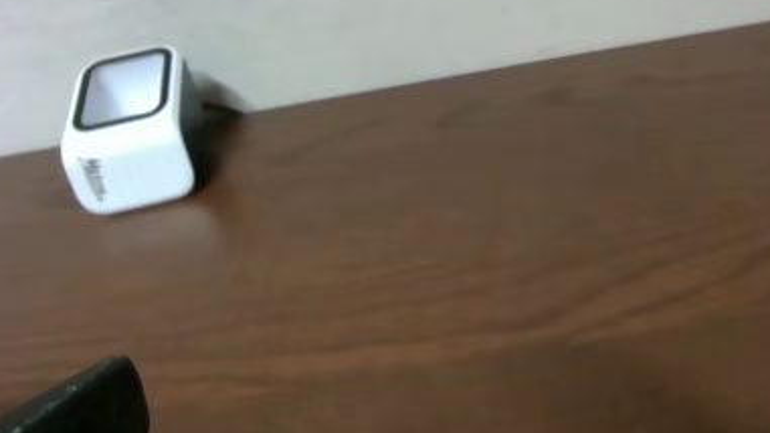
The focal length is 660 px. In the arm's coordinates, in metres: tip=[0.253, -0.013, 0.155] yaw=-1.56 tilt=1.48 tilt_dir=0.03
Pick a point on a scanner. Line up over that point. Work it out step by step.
Scanner: at (130, 132)
Where the gripper would land: below the image
Gap right in the image ≈ -0.259 m
Gap up in the image ≈ 0.348 m
Image right, in the arm's axes = (cos(yaw), sin(yaw)) = (cos(-1.56), sin(-1.56)) = (0.011, -1.000)
Image up, in the arm's axes = (-sin(yaw), cos(yaw)) = (1.000, 0.011)
Move = gap right × image right + gap up × image up = -0.259 × (0.011, -1.000) + 0.348 × (1.000, 0.011) = (0.345, 0.263) m
New position = tip + move = (0.253, -0.013) + (0.345, 0.263) = (0.598, 0.250) m
Length of the move = √(0.345² + 0.263²) = 0.434 m
Lined up before moving (within 0.02 m)? 0.434 ≥ 0.02, so no
